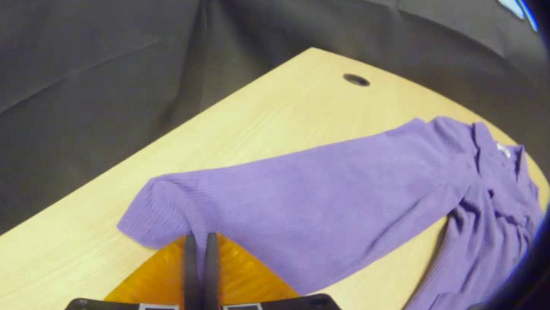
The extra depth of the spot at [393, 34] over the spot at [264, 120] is 19.3 centimeters.
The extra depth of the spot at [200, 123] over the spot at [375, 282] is 11.9 centimeters.
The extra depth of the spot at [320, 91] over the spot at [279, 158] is 17.2 centimeters.
